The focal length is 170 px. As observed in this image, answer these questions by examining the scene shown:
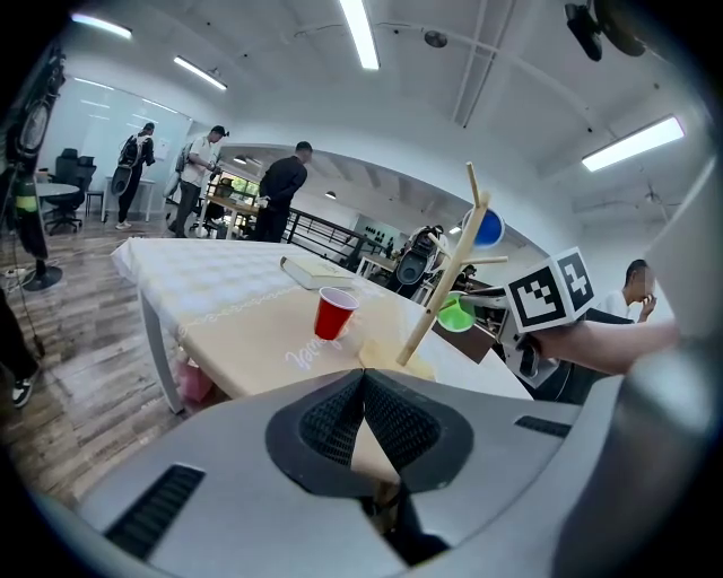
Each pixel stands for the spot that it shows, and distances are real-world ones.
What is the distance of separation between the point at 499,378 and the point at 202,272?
0.853 meters

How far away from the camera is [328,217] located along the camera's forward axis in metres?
4.732

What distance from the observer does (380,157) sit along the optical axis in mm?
2455

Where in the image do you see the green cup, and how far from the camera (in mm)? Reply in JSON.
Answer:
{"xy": [456, 314], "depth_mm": 287}

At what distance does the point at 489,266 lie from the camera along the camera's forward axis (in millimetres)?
3976

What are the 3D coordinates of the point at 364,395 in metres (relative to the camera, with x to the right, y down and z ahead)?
(0.002, 0.070, 0.098)

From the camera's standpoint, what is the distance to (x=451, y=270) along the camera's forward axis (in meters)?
0.254

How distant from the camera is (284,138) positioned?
264.3 cm

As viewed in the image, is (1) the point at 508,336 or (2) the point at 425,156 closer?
(1) the point at 508,336

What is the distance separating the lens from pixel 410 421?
64mm

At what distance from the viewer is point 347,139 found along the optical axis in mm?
2470

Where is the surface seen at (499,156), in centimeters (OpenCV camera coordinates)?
(237.1, -223.5, 200.0)

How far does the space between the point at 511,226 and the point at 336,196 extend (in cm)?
428.4

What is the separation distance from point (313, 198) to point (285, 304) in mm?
5215

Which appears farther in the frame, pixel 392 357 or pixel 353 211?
pixel 353 211

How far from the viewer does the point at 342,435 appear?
0.078m

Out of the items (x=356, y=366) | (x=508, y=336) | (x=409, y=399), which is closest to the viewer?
(x=409, y=399)

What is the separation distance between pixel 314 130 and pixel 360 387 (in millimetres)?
3987
